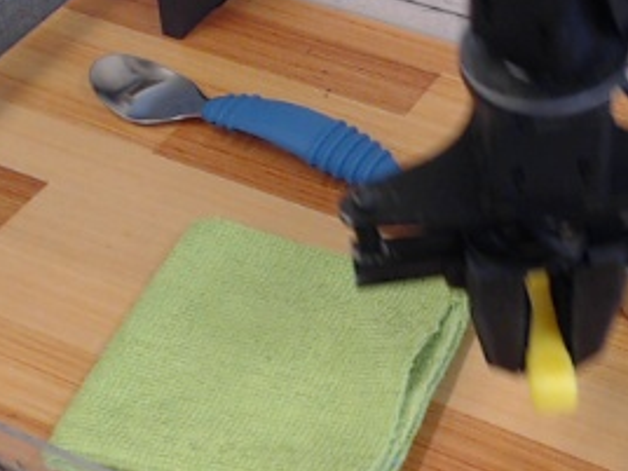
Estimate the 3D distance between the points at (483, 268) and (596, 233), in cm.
3.1
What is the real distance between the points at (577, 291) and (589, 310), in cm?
0.6
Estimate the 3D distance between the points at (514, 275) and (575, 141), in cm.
4.5
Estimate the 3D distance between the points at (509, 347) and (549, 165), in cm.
6.8
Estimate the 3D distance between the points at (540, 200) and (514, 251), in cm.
2.3
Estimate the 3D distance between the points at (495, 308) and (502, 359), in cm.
2.5
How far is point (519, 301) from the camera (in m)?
0.376
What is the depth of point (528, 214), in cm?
35.5
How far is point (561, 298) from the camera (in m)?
0.416
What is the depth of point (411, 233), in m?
0.376
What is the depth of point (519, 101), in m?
0.317
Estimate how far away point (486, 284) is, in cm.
36.8
